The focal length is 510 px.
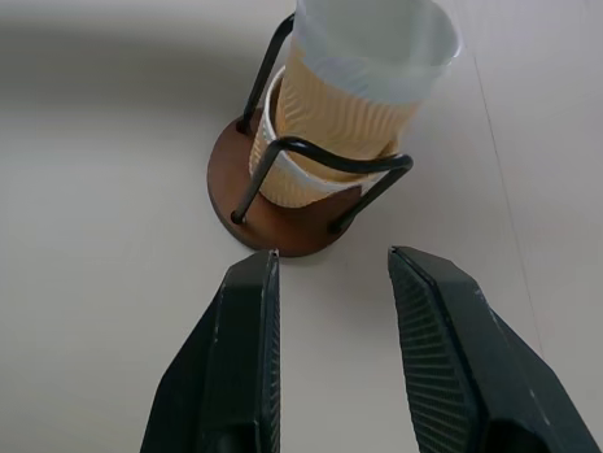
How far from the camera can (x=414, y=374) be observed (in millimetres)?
85

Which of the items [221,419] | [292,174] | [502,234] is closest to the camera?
[221,419]

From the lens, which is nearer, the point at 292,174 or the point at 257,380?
the point at 257,380

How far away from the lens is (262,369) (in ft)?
0.216

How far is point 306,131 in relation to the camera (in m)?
0.232

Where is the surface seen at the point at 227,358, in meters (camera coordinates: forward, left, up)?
(0.067, 0.010, -0.017)

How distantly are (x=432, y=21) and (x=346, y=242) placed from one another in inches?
5.36

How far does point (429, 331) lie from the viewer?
0.076m

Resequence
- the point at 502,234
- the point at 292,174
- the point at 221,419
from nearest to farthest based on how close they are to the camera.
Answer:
1. the point at 221,419
2. the point at 292,174
3. the point at 502,234

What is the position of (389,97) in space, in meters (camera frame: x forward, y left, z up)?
(0.205, -0.035, 0.052)

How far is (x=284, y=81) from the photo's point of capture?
23.4cm

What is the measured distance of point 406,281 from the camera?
0.090 m

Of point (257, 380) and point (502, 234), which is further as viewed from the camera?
point (502, 234)

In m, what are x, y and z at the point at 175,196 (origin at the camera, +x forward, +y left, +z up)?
(0.304, 0.076, 0.018)

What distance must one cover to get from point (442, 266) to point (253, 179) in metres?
0.181

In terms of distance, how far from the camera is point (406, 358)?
90 millimetres

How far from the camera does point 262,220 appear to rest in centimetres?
29.5

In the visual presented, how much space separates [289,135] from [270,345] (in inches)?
6.94

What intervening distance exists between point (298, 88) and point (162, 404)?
174 mm

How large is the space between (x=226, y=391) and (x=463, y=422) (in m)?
0.029

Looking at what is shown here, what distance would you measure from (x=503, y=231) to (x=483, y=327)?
12.46 inches

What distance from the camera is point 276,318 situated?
3.25 inches
